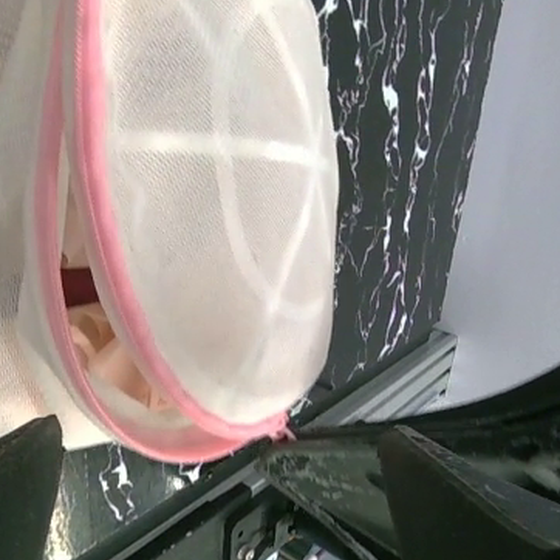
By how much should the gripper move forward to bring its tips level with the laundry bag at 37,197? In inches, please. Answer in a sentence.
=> Moving straight along its axis, the tool tip reaches the level of the laundry bag at 37,197 after 1.2 in.
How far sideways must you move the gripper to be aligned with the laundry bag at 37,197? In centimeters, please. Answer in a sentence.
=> To line the gripper up with the laundry bag at 37,197, it needs to move 4.1 cm left.
